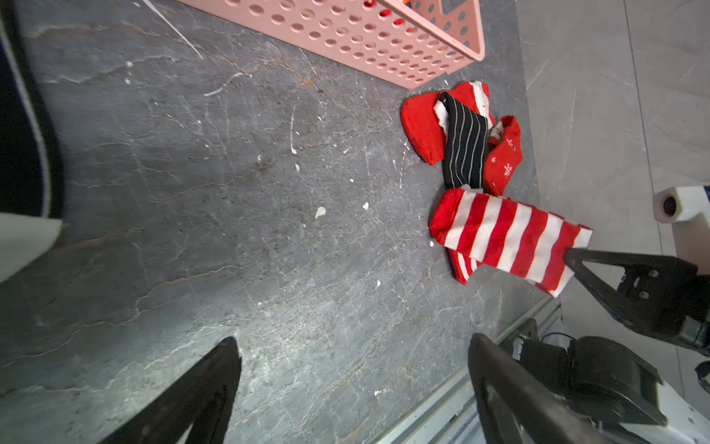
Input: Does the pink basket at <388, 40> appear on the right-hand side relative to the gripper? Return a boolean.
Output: true
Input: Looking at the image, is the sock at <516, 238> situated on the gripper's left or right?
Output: right
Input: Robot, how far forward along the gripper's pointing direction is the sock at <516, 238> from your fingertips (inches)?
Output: 6.5 inches
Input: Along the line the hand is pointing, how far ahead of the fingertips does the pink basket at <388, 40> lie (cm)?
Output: 18.1 centimeters
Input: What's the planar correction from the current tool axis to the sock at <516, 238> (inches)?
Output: 6.9 inches right, 2.2 inches down
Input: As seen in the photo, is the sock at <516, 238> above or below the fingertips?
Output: above
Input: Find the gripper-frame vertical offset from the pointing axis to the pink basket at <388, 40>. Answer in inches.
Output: 4.5 inches up
